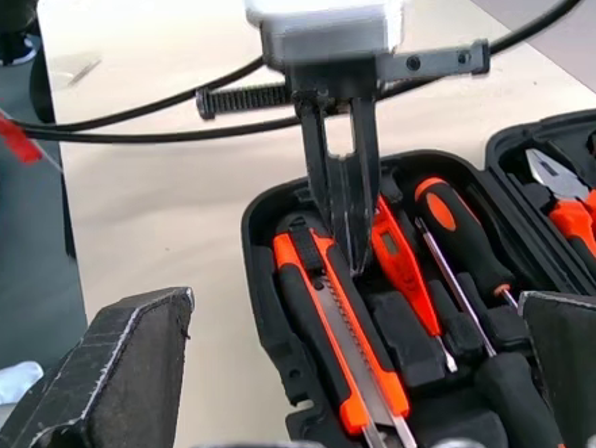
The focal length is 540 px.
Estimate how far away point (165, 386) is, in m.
0.086
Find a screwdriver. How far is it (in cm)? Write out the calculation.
Location: (443, 210)
Edge pixels: (453, 256), (484, 232)
Apparent size = √((484 - 453)² + (256 - 232)²) = 39 px
Physical size ≈ 2.1 cm
Depth = focal length · physical size / apparent size = 540 · 2.1 / 39 = 29.1 cm
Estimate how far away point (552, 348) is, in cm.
9.2
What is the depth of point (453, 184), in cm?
31.3
